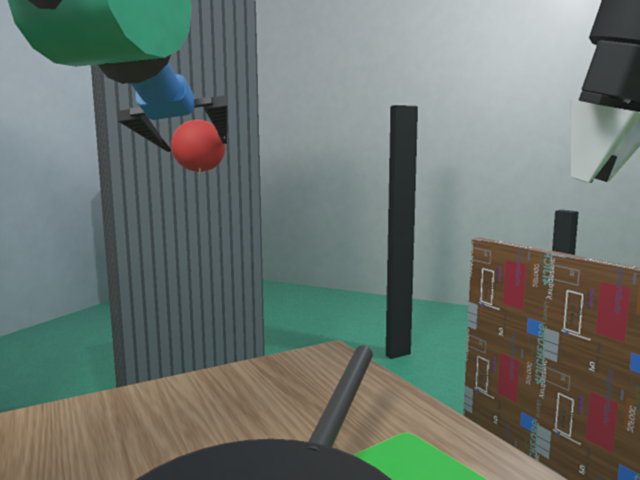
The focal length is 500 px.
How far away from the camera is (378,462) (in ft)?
1.628

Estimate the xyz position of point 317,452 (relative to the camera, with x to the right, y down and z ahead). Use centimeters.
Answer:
(-0.2, 18.8, 44.5)

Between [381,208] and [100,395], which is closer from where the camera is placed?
[100,395]

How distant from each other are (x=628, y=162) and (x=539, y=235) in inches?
22.99

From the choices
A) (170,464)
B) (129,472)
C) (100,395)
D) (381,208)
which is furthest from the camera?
(381,208)

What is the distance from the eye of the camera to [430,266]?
3.223 metres

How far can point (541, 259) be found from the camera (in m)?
0.821

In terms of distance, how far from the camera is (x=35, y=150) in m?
2.756

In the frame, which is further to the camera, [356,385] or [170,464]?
[356,385]

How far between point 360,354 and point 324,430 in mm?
129

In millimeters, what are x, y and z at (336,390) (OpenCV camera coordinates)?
(17, 156, 523)

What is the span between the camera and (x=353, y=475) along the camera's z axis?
1.388 ft

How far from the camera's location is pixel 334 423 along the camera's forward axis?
18.81 inches

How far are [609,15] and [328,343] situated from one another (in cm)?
60.7

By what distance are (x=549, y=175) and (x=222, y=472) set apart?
9.273ft

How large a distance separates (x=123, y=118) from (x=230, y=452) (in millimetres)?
428

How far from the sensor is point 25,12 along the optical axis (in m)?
0.441

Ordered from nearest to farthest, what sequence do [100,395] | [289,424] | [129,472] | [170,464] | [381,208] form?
[170,464] → [129,472] → [289,424] → [100,395] → [381,208]

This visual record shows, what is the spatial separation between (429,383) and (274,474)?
1769 mm

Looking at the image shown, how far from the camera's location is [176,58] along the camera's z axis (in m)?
1.479

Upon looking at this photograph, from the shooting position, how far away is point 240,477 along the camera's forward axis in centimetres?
44.2

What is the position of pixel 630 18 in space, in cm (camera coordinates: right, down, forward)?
(18.0, -12.8, 29.1)

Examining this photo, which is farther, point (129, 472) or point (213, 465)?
point (129, 472)
